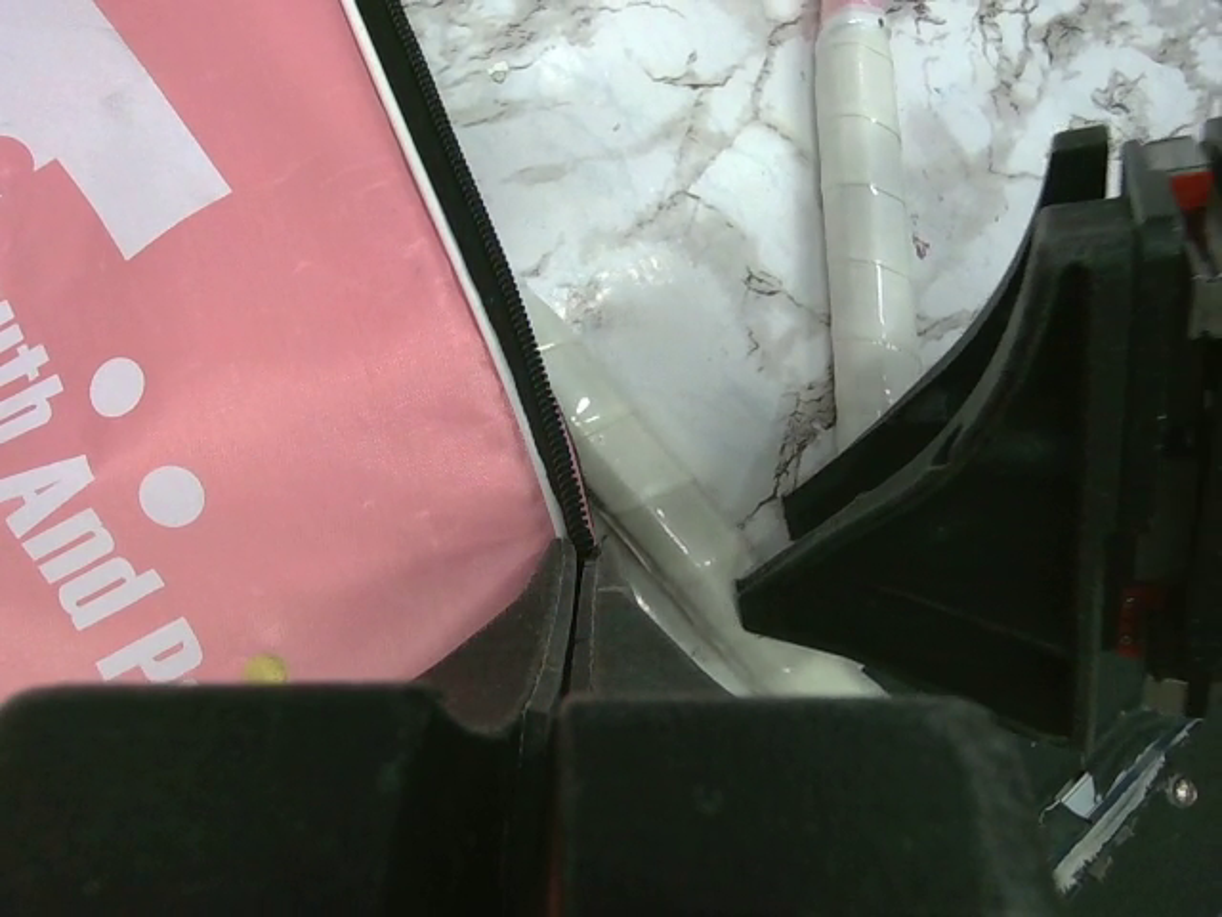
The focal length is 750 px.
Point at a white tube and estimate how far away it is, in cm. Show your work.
Location: (867, 230)
Edges: (825, 225), (907, 219)
Size in the image = √((907 - 825)² + (225 - 219)²) = 82 px
Real size ≈ 2.4 cm
Depth = focal length × real size / size in the image = 750 × 2.4 / 82 = 22.0 cm
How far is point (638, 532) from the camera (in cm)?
19.6
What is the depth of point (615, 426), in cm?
19.7
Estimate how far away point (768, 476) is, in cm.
23.5
